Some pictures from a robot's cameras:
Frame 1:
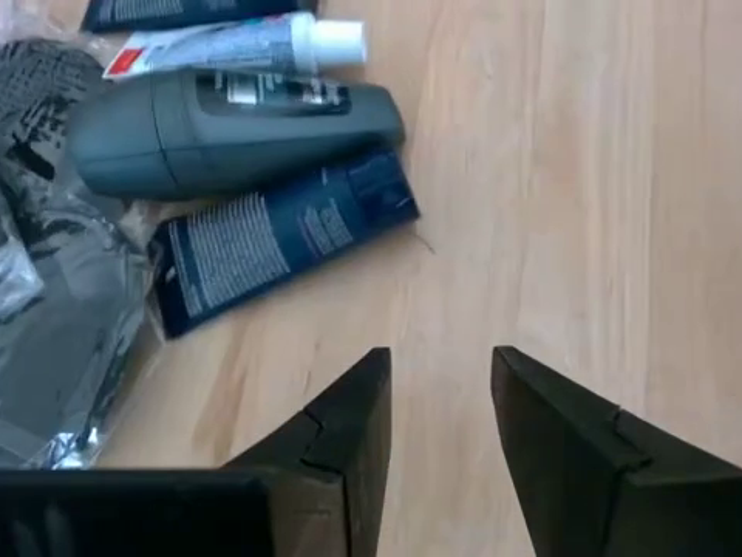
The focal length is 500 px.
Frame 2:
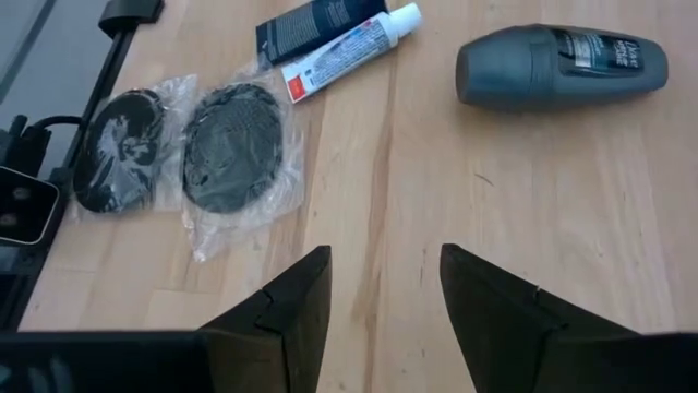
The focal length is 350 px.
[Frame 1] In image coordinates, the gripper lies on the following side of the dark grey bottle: right.
